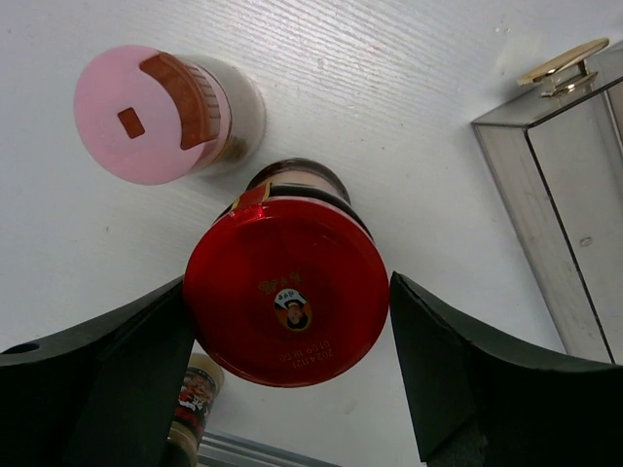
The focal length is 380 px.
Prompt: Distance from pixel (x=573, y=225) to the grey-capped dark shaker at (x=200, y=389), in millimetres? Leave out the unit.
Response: 273

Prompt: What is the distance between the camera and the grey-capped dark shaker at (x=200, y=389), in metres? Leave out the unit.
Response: 0.251

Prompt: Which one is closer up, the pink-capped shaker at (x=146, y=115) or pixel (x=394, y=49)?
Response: pink-capped shaker at (x=146, y=115)

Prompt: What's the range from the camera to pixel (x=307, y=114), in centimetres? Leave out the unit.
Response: 23.0

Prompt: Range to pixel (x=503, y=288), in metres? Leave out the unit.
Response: 0.267

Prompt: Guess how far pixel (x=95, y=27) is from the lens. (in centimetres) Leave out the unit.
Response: 21.3

